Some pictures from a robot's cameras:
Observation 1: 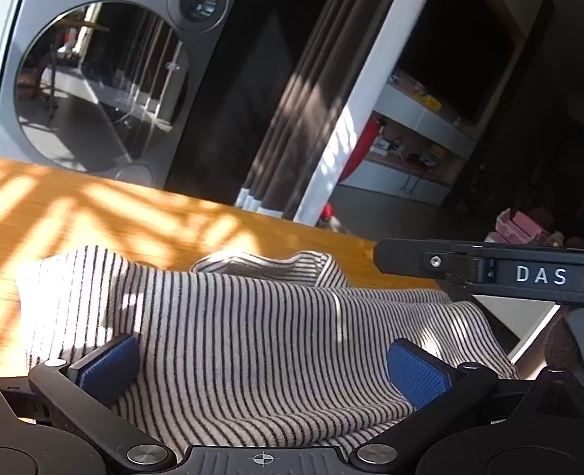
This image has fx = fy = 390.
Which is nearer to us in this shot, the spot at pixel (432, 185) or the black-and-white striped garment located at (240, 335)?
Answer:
black-and-white striped garment located at (240, 335)
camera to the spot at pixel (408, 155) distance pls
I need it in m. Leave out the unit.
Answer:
3.11
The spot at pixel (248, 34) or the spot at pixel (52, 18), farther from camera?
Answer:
spot at pixel (248, 34)
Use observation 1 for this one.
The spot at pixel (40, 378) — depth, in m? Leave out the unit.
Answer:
0.08
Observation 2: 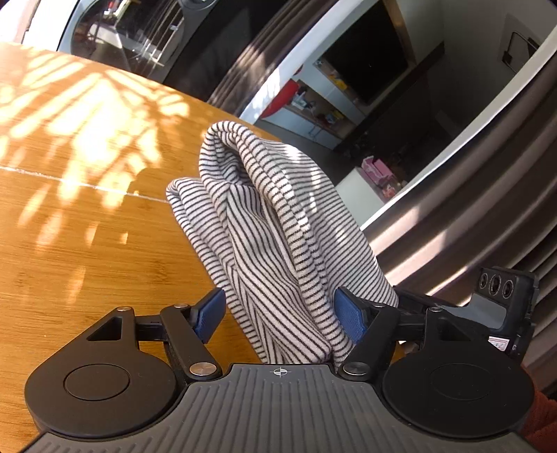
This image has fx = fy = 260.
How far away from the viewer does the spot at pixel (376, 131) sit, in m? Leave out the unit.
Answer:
3.72
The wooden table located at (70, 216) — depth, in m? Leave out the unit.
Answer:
0.13
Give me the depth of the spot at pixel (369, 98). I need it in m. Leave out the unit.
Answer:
3.09
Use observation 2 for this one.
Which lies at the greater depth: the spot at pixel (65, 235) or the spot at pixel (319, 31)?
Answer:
spot at pixel (319, 31)
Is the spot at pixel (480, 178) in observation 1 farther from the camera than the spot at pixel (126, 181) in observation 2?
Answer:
yes
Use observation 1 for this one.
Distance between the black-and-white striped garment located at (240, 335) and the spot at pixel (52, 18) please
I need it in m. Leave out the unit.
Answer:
1.00
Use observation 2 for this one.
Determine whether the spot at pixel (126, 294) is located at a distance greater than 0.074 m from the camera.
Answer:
yes
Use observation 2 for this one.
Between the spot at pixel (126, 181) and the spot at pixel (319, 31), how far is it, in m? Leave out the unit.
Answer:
1.26
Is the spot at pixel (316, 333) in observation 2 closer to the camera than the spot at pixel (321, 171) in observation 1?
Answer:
yes
